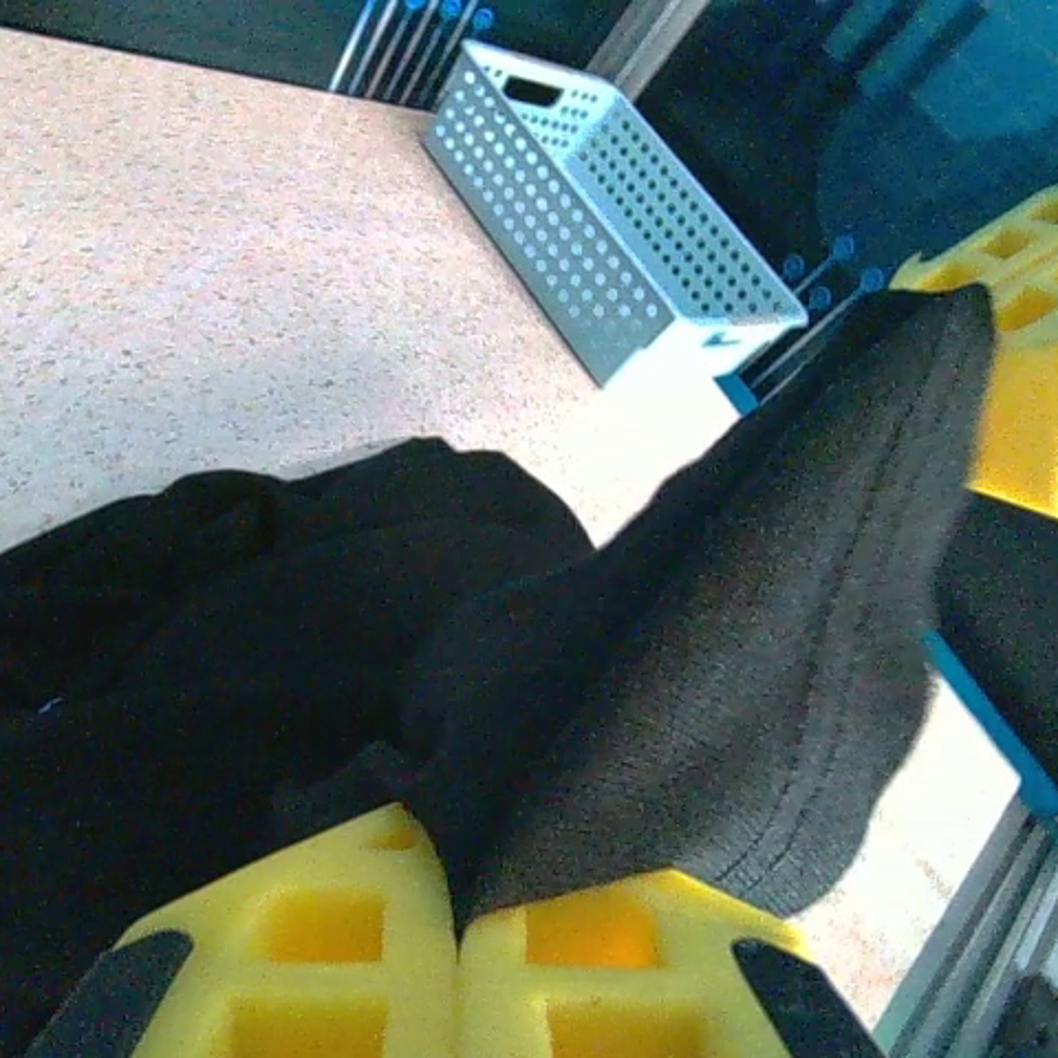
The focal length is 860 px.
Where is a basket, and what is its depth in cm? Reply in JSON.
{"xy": [627, 252], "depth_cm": 57.7}
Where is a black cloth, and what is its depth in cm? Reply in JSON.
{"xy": [230, 662], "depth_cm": 27.8}
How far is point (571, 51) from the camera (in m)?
0.77
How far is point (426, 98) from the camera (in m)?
0.73
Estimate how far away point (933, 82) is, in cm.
63.4
